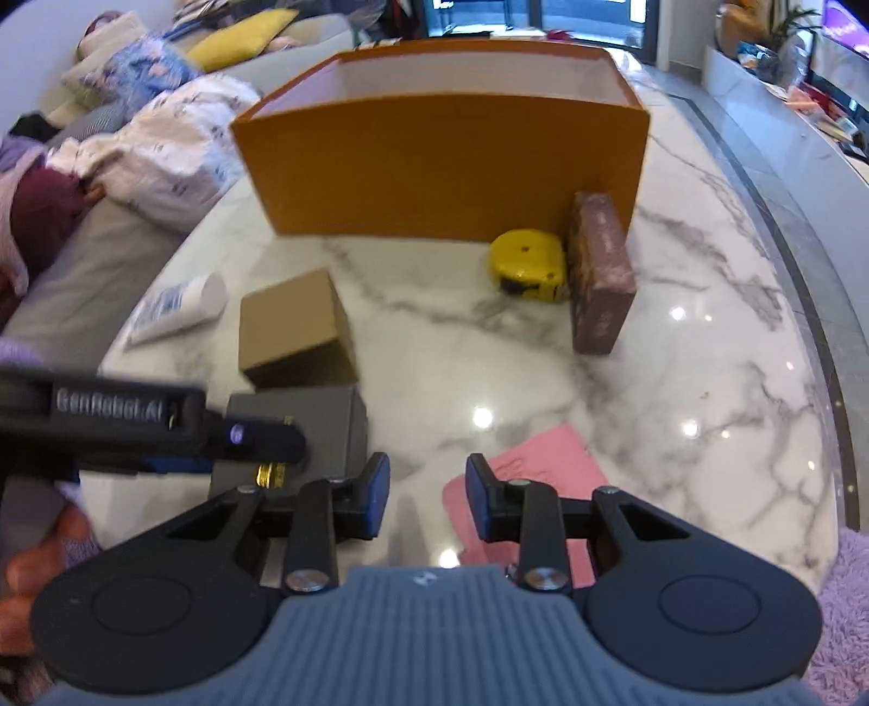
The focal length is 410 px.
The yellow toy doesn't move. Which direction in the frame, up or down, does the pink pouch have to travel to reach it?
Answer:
up
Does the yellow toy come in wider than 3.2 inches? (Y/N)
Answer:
N
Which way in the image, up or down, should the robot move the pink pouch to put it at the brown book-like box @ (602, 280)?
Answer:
up
